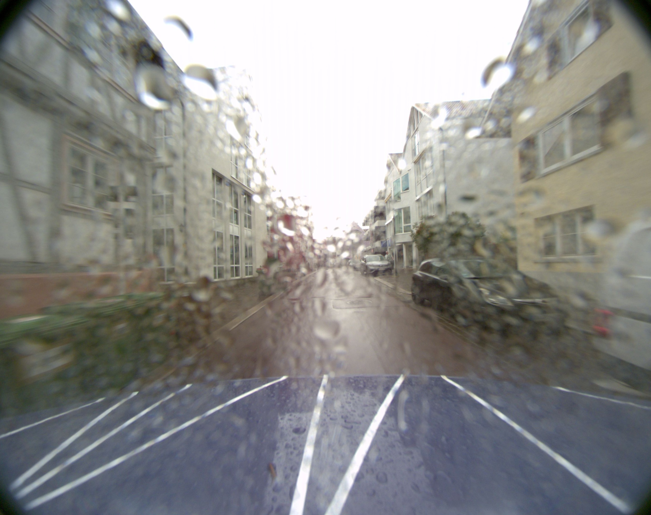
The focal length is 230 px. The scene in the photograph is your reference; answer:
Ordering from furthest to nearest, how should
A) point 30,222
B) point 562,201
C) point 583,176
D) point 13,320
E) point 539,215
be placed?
point 539,215 > point 562,201 > point 583,176 > point 30,222 > point 13,320

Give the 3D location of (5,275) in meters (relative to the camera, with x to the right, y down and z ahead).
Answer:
(-4.81, 0.23, 3.43)

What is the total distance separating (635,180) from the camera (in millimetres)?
5151

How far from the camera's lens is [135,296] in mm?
5423

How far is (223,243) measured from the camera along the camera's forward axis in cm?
1296

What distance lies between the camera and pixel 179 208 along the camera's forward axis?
1069 cm

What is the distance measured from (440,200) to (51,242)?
19298 mm

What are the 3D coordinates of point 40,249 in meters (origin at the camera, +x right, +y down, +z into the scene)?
(-4.81, -0.18, 3.84)

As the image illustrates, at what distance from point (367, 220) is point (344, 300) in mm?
41706

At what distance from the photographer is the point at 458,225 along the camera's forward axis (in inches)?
514

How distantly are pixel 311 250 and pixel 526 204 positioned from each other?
125ft

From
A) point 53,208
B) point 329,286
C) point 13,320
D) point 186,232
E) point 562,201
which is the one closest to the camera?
point 13,320

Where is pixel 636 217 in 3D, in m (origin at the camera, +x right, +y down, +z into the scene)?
(7.00, -0.97, 5.17)

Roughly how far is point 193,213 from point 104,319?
931 cm

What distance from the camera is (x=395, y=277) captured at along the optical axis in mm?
14514

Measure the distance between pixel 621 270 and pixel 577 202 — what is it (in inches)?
252

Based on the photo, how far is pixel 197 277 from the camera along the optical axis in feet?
34.5

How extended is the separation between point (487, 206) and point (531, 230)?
11.0 metres

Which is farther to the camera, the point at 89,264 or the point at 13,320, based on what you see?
the point at 89,264

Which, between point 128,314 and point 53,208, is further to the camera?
point 53,208

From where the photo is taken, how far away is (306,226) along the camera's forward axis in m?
40.4

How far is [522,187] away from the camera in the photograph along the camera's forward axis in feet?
26.8

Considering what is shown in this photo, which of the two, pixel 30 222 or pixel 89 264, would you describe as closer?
pixel 30 222
